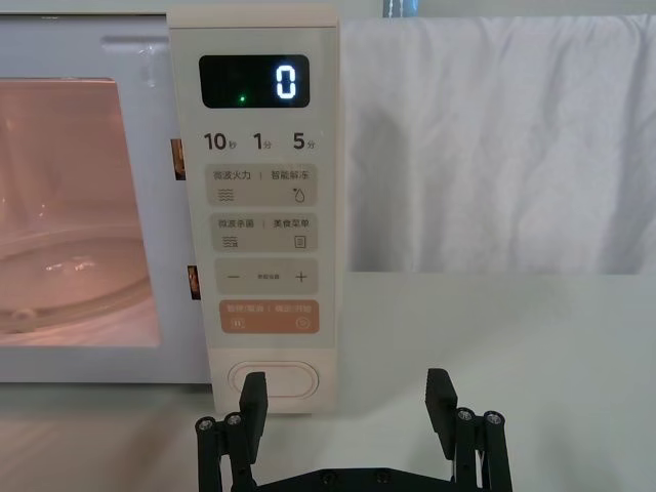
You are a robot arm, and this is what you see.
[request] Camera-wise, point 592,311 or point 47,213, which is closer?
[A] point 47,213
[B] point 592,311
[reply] [B]
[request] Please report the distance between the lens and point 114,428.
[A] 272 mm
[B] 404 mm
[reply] [A]
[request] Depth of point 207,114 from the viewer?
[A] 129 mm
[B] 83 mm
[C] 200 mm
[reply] [C]
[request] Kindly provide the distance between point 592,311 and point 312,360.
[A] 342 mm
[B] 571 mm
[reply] [A]
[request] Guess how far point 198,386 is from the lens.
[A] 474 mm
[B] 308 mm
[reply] [B]
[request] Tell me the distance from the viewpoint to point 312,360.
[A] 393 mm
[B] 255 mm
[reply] [B]
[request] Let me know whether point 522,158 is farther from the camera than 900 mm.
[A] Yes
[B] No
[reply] [B]
